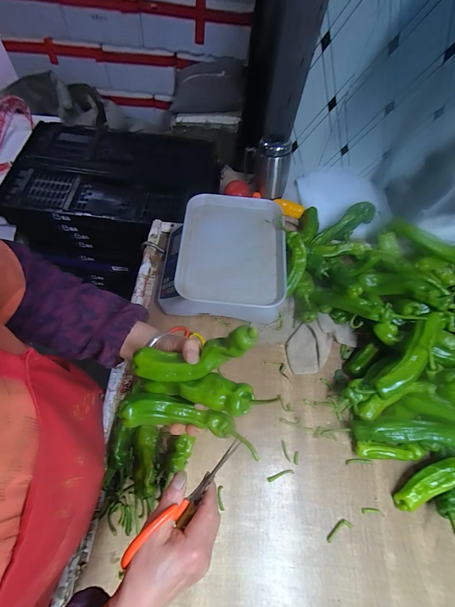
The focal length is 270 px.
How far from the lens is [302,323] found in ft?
2.046

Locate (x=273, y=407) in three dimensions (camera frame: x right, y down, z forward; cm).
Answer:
(9.1, 21.6, 52.3)

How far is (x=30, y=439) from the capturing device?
196mm

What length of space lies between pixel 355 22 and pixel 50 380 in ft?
2.781

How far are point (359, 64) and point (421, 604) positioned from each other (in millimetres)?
1030

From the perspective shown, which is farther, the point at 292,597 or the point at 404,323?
the point at 404,323

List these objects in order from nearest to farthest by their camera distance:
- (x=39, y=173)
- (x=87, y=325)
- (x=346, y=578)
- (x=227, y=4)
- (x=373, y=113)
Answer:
(x=87, y=325)
(x=346, y=578)
(x=373, y=113)
(x=39, y=173)
(x=227, y=4)

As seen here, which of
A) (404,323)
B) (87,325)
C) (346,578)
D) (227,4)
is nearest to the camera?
(87,325)

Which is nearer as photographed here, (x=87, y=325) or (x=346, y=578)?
(x=87, y=325)

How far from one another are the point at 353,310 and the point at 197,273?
32.4 cm

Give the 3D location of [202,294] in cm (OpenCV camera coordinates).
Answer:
(-5.0, -0.9, 52.8)

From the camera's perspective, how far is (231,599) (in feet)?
1.163

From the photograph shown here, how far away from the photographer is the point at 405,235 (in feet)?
2.248

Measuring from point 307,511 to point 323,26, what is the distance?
0.937m

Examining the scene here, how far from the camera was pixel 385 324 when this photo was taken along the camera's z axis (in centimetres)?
54.0

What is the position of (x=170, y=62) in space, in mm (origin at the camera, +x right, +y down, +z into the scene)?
(-336, -1312, 1718)

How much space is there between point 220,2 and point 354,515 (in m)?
2.051

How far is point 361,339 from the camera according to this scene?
2.043 feet

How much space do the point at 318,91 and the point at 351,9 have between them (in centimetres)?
12.6

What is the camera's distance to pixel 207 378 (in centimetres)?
29.3

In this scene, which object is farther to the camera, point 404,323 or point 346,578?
point 404,323

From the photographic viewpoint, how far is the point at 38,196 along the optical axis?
80.2 cm

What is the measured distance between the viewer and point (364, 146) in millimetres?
825
